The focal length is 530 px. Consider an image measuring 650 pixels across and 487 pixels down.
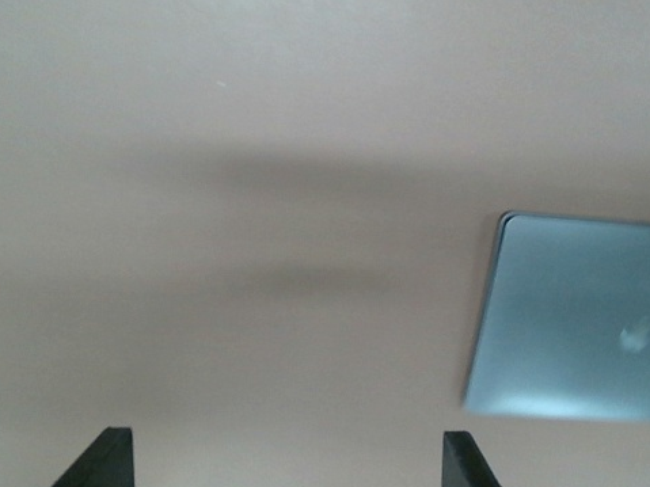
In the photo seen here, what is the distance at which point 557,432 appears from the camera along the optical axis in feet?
1.816

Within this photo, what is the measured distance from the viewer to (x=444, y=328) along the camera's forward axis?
1.658 feet

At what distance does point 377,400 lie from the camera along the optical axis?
526mm

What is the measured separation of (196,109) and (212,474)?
366 mm

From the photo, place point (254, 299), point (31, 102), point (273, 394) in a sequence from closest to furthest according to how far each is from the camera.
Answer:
1. point (31, 102)
2. point (254, 299)
3. point (273, 394)

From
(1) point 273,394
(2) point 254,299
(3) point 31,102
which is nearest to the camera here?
(3) point 31,102

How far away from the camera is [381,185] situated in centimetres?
45.5

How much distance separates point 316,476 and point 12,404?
309mm

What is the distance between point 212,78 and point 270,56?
0.050 meters

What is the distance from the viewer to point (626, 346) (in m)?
0.521

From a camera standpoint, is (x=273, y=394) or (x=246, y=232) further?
(x=273, y=394)

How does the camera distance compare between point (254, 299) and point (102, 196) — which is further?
point (254, 299)

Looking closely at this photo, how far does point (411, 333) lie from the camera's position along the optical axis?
0.504 meters

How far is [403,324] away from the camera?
0.501m

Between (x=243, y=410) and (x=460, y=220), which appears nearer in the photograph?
(x=460, y=220)

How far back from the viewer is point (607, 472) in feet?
1.888

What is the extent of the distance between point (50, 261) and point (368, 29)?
0.333 m

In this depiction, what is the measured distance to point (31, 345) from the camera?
0.481m

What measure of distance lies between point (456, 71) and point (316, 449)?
0.388 meters

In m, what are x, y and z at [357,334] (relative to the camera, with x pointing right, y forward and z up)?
(0.031, 0.500, -0.086)

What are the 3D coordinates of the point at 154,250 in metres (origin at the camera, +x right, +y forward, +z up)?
(-0.150, 0.460, -0.006)

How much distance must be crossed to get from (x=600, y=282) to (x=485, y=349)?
0.125 metres

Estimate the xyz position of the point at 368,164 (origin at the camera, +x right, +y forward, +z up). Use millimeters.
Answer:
(37, 449, 67)
